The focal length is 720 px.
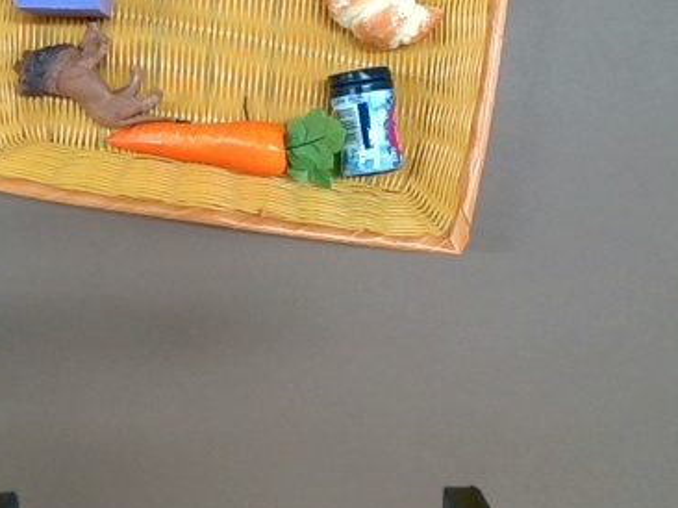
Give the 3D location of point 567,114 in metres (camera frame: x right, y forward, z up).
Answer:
(0.185, 0.597, 0.114)

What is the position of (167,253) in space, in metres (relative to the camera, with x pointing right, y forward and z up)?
(-0.143, 0.589, 0.001)

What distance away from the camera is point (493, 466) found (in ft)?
2.13

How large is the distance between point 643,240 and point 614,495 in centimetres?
23.2

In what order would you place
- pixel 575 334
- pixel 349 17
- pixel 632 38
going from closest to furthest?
pixel 349 17
pixel 632 38
pixel 575 334

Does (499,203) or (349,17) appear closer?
(349,17)

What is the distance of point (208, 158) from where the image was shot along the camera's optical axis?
56.0cm

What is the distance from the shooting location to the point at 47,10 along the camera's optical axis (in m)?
0.50

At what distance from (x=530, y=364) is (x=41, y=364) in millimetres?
420

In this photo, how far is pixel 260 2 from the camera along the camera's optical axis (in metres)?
0.56

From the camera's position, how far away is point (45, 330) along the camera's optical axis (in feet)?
1.94

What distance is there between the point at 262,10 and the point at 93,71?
0.14 metres

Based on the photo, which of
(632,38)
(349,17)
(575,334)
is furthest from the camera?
(575,334)

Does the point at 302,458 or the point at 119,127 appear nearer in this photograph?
the point at 119,127

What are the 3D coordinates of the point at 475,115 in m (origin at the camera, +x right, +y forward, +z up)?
(0.100, 0.539, 0.103)

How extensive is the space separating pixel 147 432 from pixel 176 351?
7.9 centimetres

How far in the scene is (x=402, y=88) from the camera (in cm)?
58.3

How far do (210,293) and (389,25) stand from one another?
0.849 feet

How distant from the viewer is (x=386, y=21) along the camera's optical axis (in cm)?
52.9

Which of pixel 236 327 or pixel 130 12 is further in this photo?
pixel 236 327

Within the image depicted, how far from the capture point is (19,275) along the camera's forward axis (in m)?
0.58

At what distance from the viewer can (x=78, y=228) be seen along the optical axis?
1.899 feet

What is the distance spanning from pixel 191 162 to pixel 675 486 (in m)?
0.51
